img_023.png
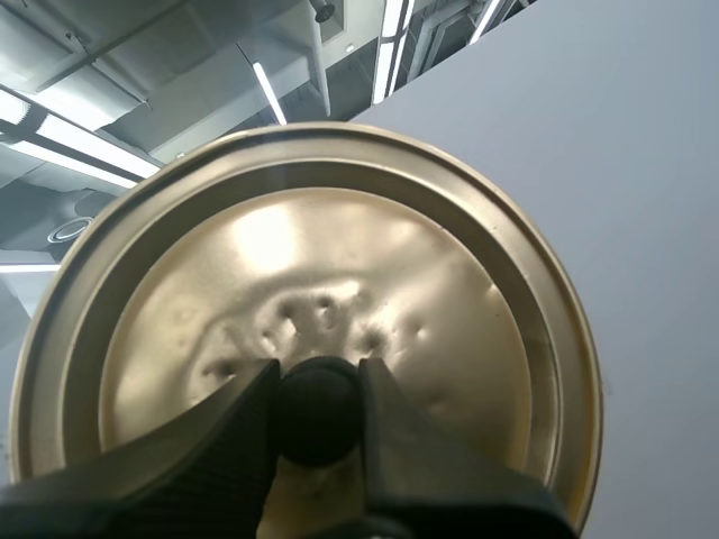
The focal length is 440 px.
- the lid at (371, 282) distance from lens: 5.5 inches.
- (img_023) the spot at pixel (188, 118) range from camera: 101.3 inches.
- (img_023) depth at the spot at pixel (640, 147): 15.5 inches.
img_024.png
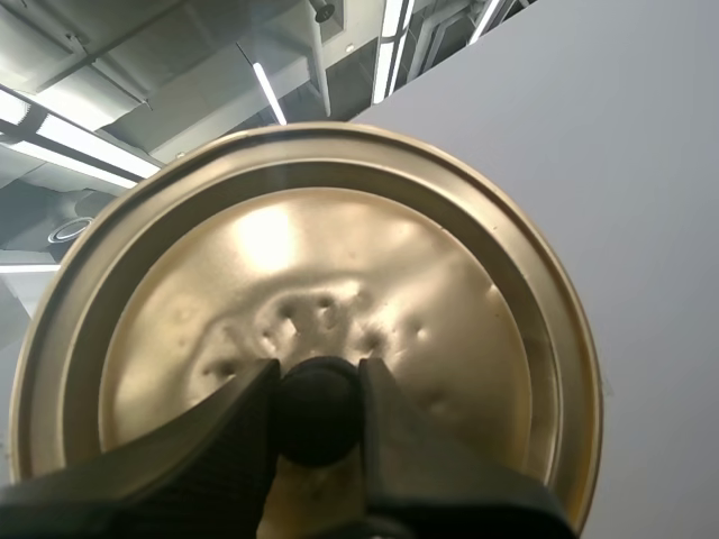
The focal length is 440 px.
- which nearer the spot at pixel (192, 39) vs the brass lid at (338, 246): The brass lid at (338, 246).
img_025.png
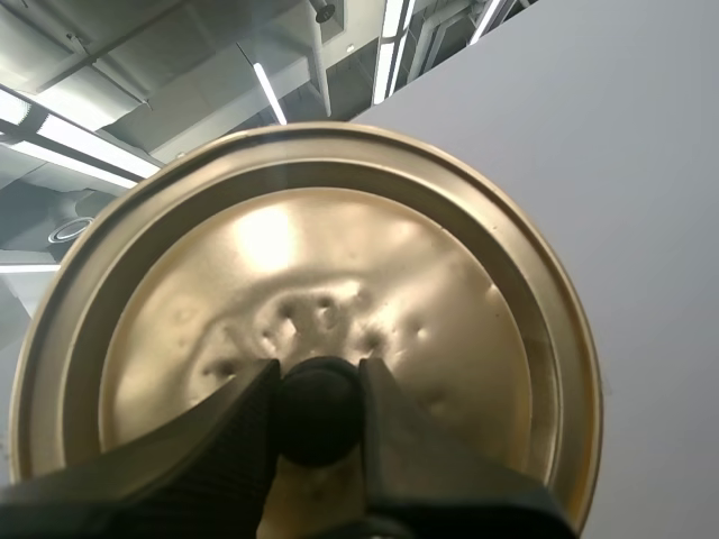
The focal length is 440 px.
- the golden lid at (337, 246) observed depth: 5.5 inches.
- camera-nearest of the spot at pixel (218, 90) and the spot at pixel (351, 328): The spot at pixel (351, 328).
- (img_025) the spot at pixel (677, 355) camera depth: 14.3 inches.
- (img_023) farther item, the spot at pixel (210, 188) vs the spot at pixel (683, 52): The spot at pixel (683, 52).
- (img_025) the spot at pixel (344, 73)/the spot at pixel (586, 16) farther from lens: The spot at pixel (344, 73).
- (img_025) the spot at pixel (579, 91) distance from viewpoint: 16.7 inches.
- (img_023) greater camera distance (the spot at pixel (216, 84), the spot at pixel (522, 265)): The spot at pixel (216, 84).
